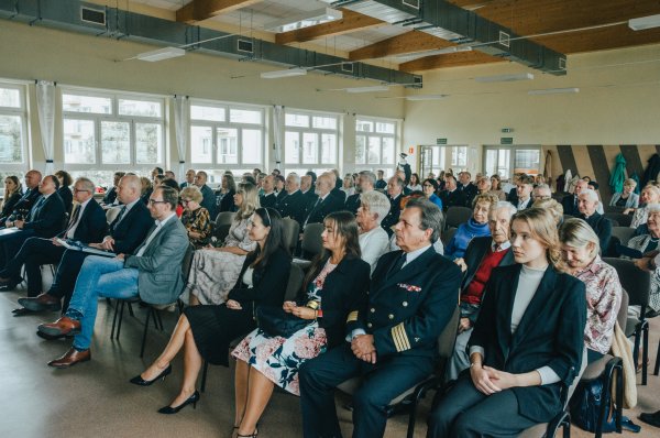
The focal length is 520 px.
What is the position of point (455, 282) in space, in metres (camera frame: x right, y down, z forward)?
(0.63, 0.32, 2.61)

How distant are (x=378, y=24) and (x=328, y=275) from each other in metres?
9.00

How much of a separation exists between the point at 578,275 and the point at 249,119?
12107 mm

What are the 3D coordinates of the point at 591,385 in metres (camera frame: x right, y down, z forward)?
(1.46, 0.93, 2.91)

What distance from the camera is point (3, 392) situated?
3.41 m

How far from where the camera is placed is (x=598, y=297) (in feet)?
9.03

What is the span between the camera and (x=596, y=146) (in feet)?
45.6

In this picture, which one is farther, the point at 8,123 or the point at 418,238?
the point at 8,123

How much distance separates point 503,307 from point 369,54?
521 inches

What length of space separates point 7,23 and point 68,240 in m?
6.90

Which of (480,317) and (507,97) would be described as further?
(507,97)

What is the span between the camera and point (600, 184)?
557 inches

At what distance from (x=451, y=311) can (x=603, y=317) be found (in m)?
0.83

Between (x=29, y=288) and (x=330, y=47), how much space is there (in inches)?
443

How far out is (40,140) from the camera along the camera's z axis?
10375 mm

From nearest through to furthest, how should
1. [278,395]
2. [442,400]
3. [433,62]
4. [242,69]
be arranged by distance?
[442,400] < [278,395] < [242,69] < [433,62]

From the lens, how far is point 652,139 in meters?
13.0

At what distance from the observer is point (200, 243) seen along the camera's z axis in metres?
5.48

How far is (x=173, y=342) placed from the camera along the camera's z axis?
10.7 ft

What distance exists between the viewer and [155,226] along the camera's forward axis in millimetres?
4445

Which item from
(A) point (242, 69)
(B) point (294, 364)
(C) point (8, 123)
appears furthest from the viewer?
(A) point (242, 69)

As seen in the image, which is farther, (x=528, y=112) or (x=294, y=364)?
(x=528, y=112)

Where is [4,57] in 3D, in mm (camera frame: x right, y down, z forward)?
(-6003, -2976, 9609)
